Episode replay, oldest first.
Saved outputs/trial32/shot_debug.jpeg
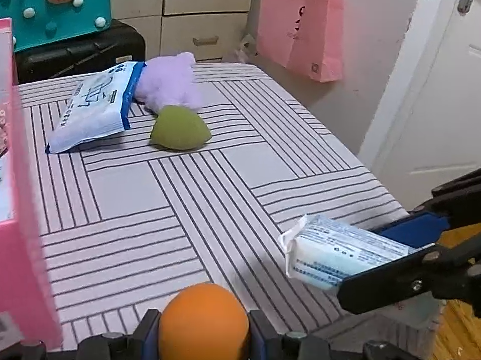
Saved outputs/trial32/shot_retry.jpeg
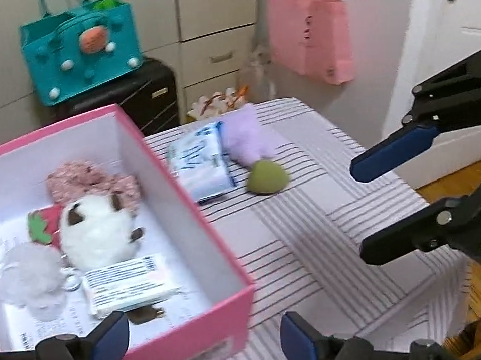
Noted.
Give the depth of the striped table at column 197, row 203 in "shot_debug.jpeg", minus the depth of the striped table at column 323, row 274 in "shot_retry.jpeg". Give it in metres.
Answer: -0.074 meters
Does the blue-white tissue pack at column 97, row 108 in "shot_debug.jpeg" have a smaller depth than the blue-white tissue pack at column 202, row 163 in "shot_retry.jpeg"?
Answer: Yes
